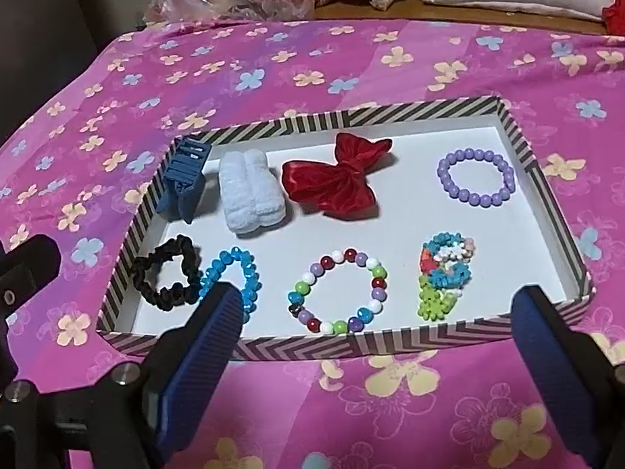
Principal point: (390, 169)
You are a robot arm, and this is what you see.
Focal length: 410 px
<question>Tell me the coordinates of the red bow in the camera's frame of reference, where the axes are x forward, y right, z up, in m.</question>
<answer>(0.334, -0.027, 0.001)</answer>
